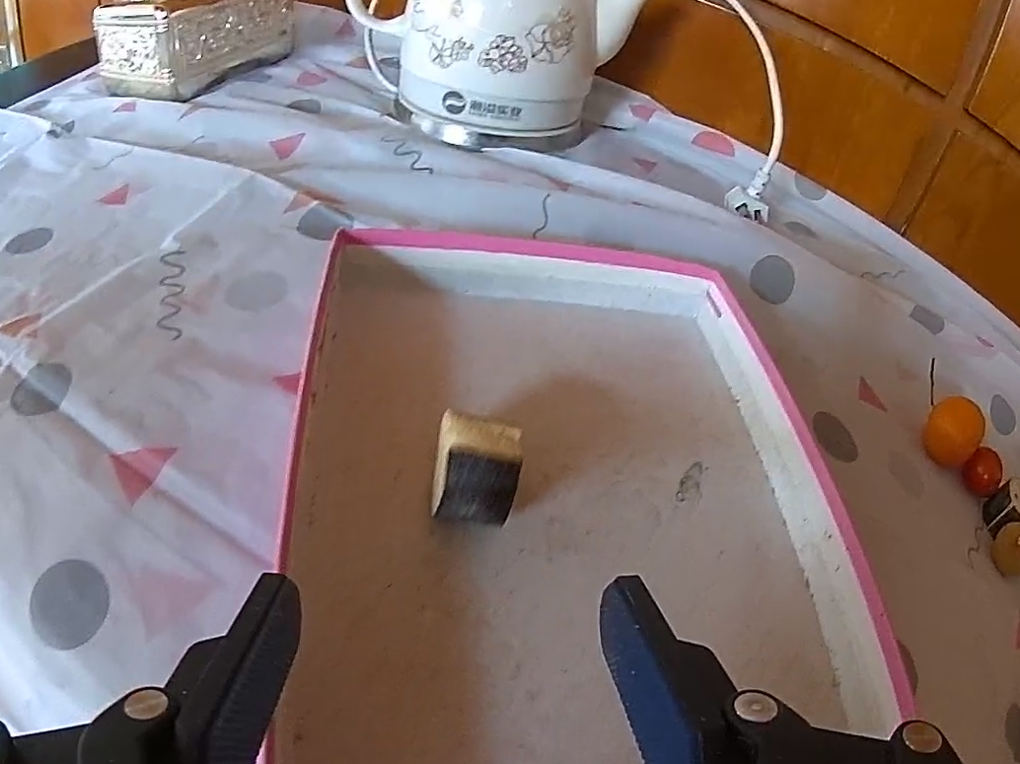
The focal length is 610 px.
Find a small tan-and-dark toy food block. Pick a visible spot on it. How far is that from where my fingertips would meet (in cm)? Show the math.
Where the fingertips would meet: pixel (446, 582), depth ≈ 13.1 cm
Small tan-and-dark toy food block: pixel (475, 468), depth ≈ 18.0 cm
Ahead = object depth − fingertip depth = 18.0 − 13.1 = 4.9 cm
Right of the fingertips ≈ 0.9 cm
Down from the fingertips ≈ -2.2 cm
Straight-line distance = √(ahead² + right² + down²) = √(4.9² + 0.9² + (-2.2)²) = 5.4 cm
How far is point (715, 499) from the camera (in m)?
0.220
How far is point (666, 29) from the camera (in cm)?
41.7
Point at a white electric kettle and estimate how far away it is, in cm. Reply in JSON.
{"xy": [503, 34], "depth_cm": 34.6}
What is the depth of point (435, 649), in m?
0.170
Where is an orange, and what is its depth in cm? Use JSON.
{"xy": [954, 431], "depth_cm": 24.9}
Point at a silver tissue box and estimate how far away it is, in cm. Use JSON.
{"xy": [197, 30], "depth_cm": 40.9}
